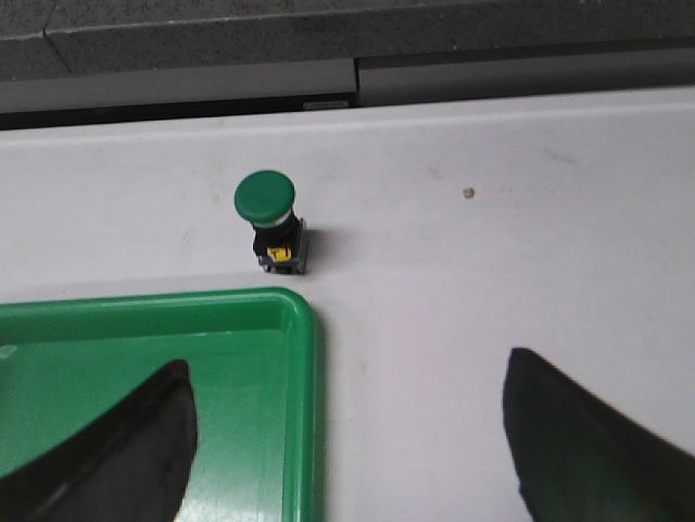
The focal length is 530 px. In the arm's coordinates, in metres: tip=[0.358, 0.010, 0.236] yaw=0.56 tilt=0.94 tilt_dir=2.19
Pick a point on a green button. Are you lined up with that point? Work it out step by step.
Green button: at (273, 223)
Going straight down, the gripper lands: below the picture
Gap right in the picture ≈ -0.062 m
Gap up in the picture ≈ 0.157 m
Picture right, in the arm's axes = (cos(yaw), sin(yaw)) = (cos(0.56), sin(0.56)) = (0.847, 0.531)
Picture up, in the arm's axes = (-sin(yaw), cos(yaw)) = (-0.531, 0.847)
Move = gap right * picture right + gap up * picture up = -0.062 * (0.847, 0.531) + 0.157 * (-0.531, 0.847) = (-0.136, 0.100) m
New position = tip + move = (0.358, 0.010) + (-0.136, 0.100) = (0.222, 0.110) m
Length of the move = sqrt((-0.136)^2 + 0.100^2) = 0.169 m
Lined up (within 0.02 m)? 0.169 >= 0.02, so no
